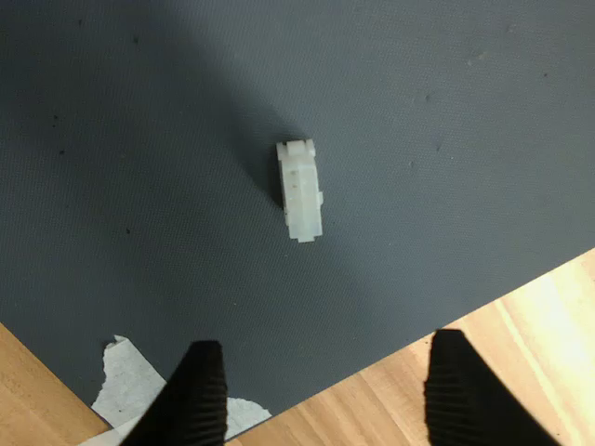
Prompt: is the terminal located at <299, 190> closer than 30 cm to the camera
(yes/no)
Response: yes

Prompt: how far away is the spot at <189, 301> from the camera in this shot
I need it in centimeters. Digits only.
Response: 19.9

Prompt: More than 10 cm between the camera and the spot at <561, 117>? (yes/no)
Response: yes

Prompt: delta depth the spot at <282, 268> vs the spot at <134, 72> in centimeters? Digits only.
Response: 2.9

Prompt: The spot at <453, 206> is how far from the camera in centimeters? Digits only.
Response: 18.9

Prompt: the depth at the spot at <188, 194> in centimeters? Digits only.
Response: 18.3

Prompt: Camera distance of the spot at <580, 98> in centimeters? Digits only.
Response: 17.6

